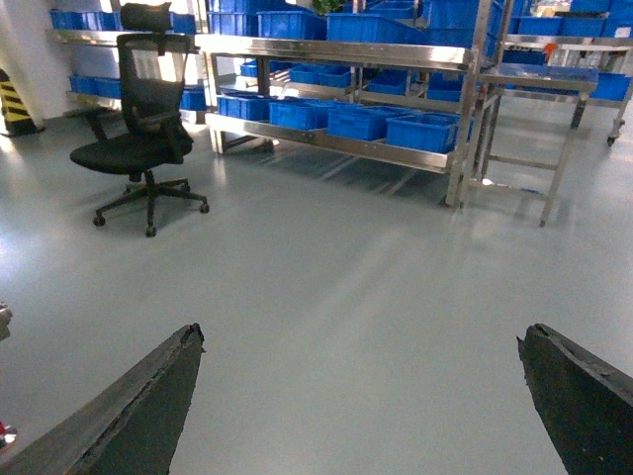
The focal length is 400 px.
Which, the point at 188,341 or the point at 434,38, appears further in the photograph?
the point at 434,38

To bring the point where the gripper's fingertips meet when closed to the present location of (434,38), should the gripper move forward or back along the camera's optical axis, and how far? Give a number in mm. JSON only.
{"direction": "forward", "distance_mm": 2336}

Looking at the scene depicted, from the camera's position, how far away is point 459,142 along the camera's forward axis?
7.422 feet

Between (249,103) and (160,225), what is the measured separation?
1.092 metres

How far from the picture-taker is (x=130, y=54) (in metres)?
2.224

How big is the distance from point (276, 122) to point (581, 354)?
279.0cm

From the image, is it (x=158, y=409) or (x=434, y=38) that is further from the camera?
(x=434, y=38)

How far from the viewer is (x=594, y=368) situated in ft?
0.276

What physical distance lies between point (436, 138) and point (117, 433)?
2326 mm

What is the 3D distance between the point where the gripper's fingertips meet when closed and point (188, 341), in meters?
0.041

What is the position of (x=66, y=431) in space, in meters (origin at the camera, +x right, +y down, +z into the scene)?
(-0.043, 0.031, 0.066)

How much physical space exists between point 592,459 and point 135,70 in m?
2.642

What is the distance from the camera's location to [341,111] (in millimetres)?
2545

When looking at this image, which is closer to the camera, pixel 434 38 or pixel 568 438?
pixel 568 438

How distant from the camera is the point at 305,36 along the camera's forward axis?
7.802ft

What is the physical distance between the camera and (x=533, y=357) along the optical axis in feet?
0.313

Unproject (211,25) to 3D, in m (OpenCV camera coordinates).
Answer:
(-0.773, -1.511, 2.708)

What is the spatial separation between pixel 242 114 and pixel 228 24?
56.9cm

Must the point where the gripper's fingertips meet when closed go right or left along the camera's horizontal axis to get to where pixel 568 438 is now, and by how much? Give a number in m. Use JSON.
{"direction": "right", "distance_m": 0.043}

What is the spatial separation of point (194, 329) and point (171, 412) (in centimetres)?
1.9

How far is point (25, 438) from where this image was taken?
111.4cm

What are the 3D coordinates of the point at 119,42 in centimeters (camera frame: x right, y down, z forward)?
(-114.3, -113.8, 220.6)

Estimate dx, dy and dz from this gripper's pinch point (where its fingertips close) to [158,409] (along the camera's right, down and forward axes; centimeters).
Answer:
(-4.2, 1.0, -2.3)

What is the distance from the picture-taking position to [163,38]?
2.108 metres

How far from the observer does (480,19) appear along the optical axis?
1.940 metres
